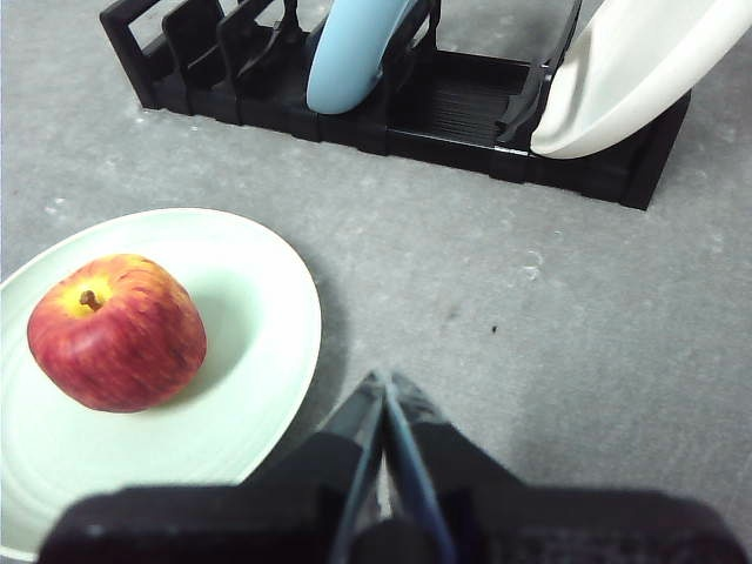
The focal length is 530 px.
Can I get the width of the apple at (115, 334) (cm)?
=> Measured across, the apple at (115, 334) comes to 7.3 cm.
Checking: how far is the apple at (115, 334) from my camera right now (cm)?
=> From where the picture was taken, the apple at (115, 334) is about 22.7 cm away.
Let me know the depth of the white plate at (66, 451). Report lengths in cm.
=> The distance from the camera to the white plate at (66, 451) is 26.2 cm.
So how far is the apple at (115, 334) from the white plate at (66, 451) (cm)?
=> Going straight from the apple at (115, 334) to the white plate at (66, 451) covers 8.2 cm.
